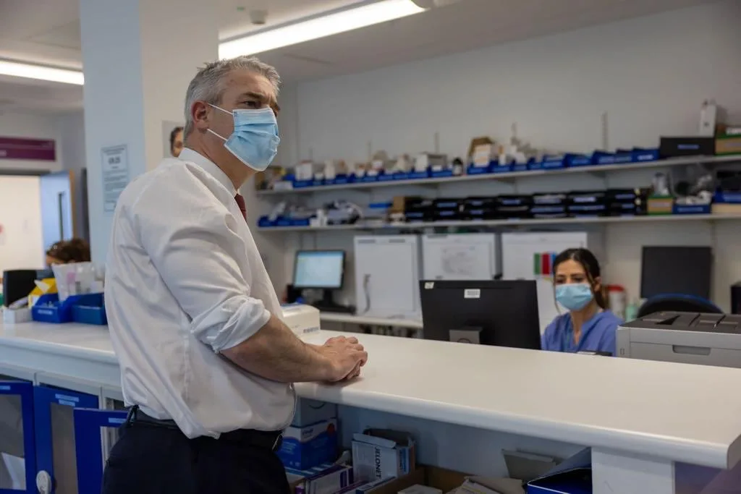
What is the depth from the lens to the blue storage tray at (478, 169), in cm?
478.1
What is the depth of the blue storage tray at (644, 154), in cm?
410.5
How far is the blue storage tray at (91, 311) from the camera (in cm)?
265.8
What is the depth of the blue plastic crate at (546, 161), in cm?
443.4
